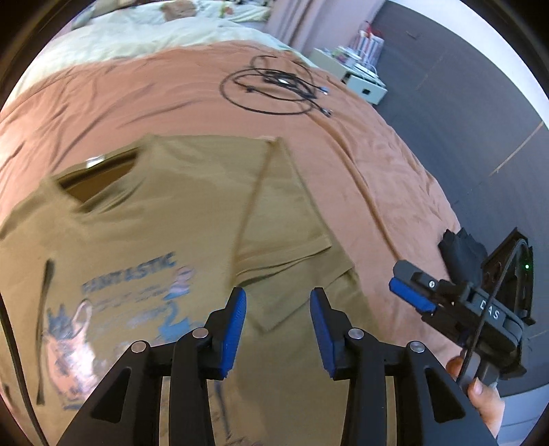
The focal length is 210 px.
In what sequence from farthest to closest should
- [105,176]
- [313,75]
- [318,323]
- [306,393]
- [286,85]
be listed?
[313,75] > [286,85] > [105,176] > [306,393] > [318,323]

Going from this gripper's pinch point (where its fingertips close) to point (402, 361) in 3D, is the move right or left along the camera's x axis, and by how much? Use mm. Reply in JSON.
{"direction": "right", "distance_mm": 49}

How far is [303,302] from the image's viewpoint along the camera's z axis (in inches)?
7.87

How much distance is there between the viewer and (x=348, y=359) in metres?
0.064

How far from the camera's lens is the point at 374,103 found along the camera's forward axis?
107.8 cm

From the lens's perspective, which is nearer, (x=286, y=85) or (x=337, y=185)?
(x=337, y=185)

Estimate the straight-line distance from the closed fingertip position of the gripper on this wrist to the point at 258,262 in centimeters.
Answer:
7.8

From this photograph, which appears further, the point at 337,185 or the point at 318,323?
the point at 337,185

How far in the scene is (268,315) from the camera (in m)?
0.185

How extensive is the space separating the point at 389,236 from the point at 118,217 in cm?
35.6

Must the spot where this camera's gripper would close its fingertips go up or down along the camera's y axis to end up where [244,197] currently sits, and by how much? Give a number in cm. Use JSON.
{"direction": "up", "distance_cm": 8.1}

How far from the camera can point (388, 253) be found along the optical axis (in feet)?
0.891

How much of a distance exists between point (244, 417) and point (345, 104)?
65.0cm

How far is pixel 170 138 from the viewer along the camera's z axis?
0.241 metres

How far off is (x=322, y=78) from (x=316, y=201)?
532 millimetres

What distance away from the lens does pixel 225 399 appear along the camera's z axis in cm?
13.8

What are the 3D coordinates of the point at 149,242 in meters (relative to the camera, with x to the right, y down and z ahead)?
(-0.126, 0.005, 0.183)

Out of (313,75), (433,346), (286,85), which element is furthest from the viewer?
(313,75)

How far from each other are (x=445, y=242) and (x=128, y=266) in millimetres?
499

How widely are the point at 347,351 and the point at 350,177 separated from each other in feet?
1.006

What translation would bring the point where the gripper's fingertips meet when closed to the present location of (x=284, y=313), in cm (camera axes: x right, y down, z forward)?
(0.9, 3.7, 5.9)

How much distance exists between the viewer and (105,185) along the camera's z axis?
190 millimetres

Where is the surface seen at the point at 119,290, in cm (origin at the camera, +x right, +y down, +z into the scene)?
(-14.5, 5.0, 15.2)

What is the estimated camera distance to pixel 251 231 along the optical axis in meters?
0.220

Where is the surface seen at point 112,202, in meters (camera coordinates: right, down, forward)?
(-0.185, -0.039, 0.183)

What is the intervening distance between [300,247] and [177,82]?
40.0 cm

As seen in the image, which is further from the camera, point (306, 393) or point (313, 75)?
point (313, 75)
